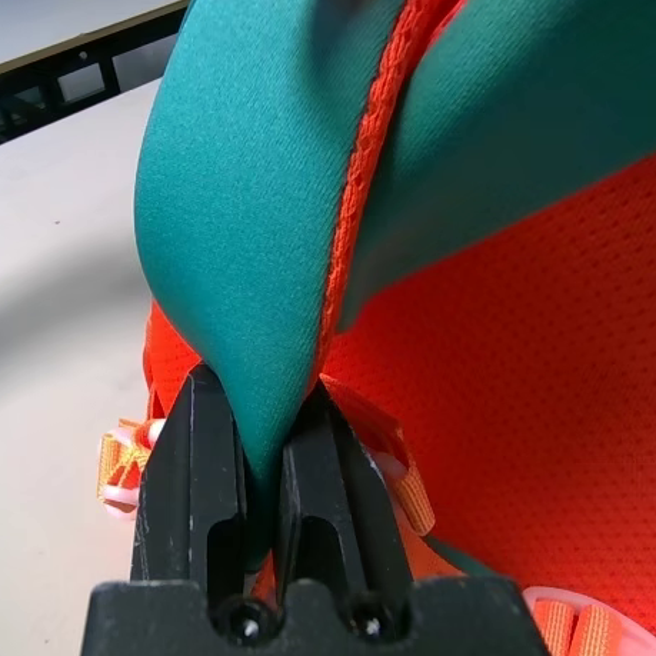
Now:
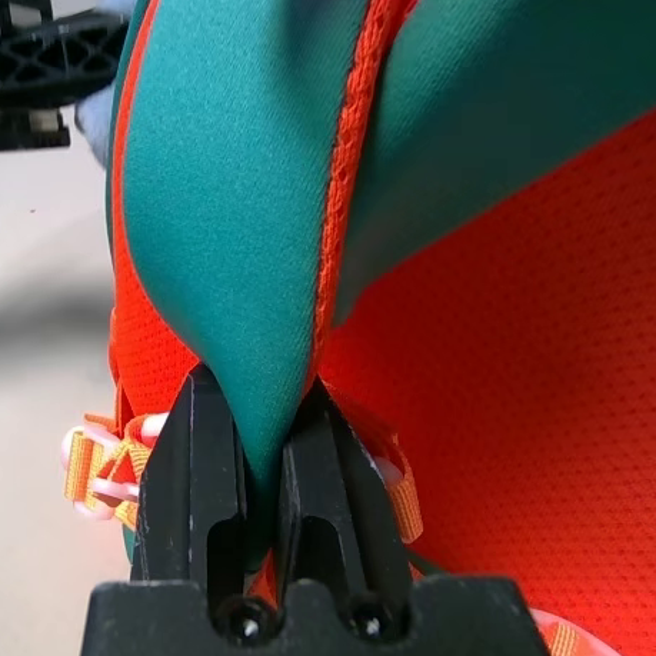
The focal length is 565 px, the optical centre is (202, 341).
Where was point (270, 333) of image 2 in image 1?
moved
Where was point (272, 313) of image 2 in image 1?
moved
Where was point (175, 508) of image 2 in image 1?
on the gripper
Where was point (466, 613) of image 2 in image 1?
on the gripper
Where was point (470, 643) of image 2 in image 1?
on the gripper
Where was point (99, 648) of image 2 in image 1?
on the gripper
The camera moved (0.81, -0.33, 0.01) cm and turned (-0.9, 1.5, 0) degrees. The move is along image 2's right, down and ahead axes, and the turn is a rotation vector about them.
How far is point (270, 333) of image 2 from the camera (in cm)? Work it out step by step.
Match in image 1: it moved, so can't triangulate
Estimated depth ≈ 8.8 cm
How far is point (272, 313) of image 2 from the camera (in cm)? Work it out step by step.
Match in image 1: it moved, so can't triangulate
Estimated depth ≈ 8.8 cm
